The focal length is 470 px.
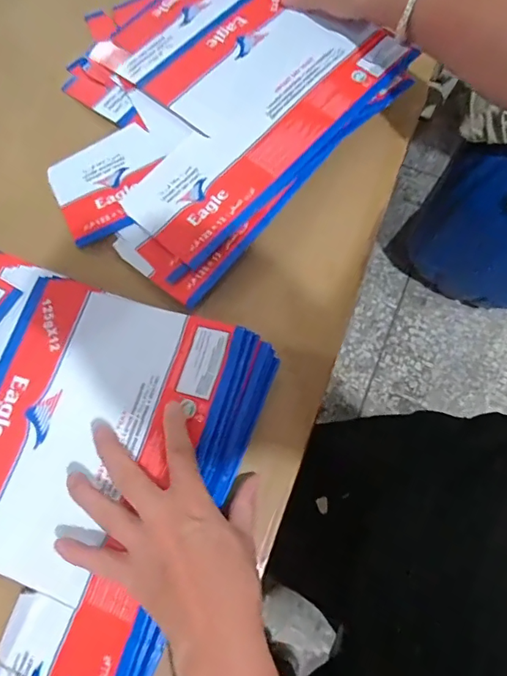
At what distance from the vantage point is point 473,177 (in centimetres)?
87.5

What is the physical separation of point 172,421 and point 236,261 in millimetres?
170

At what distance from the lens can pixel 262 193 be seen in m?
0.44

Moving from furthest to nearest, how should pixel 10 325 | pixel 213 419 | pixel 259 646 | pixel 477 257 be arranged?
pixel 477 257
pixel 10 325
pixel 213 419
pixel 259 646

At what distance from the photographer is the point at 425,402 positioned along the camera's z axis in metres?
1.17

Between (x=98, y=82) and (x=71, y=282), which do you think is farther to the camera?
(x=98, y=82)

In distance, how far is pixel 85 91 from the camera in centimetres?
51.5

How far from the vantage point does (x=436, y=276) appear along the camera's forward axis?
1168 mm

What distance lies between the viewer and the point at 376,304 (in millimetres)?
1245

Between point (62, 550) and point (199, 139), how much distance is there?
1.258ft

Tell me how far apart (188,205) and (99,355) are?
0.16 m

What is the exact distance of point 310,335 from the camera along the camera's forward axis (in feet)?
1.42

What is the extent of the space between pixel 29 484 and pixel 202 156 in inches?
13.14

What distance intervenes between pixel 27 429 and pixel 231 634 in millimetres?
232

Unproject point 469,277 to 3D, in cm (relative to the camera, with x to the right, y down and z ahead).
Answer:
(51.1, -14.4, 110.9)

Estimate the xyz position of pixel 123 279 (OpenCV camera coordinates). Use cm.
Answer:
(-12.1, -5.5, 43.5)

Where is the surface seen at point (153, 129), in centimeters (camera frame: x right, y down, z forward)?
(-10.4, -21.6, 47.9)

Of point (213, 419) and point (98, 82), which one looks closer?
point (213, 419)

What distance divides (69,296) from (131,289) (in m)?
0.06

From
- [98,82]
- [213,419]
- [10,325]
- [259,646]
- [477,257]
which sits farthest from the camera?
[477,257]

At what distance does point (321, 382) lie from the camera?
1.395 ft

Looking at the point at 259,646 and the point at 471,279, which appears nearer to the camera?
the point at 259,646

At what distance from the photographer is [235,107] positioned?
0.47 meters
